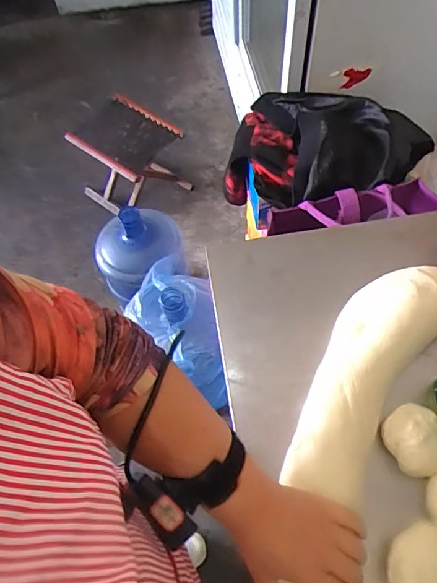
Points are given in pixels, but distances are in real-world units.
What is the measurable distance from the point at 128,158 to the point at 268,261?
929 mm

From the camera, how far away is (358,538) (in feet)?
1.447

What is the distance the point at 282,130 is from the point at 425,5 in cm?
39.4

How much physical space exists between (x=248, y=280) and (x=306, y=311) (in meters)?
0.089

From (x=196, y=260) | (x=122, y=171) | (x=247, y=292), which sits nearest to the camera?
(x=247, y=292)

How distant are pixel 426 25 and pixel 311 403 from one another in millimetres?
936

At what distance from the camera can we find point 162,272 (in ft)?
3.811

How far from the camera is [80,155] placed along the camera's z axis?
66.40 inches

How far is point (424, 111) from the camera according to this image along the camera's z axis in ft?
4.025

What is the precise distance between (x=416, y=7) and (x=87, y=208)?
46.09 inches

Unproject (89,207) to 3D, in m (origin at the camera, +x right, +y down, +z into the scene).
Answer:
(-0.467, -0.305, 1.673)

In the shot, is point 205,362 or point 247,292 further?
point 205,362

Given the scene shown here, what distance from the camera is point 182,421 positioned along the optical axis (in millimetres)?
400

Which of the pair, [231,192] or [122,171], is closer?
[231,192]

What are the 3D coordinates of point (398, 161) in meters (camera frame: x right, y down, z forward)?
(0.355, -0.256, 0.911)

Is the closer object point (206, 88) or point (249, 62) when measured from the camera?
point (249, 62)

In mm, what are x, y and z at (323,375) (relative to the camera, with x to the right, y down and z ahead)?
(119, 96, 524)

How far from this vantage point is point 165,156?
1.776m

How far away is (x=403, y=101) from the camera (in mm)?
1189

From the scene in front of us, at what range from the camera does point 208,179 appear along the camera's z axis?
5.730 feet

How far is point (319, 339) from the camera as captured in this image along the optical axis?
1.938 ft

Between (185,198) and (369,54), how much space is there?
0.855m

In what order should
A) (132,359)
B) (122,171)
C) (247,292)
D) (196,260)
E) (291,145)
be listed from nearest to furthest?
1. (132,359)
2. (247,292)
3. (291,145)
4. (122,171)
5. (196,260)
